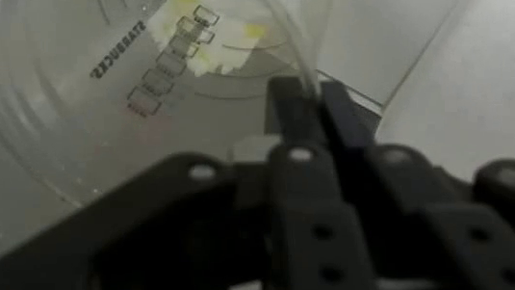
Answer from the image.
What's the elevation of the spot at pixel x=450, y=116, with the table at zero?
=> roughly 0.0 cm
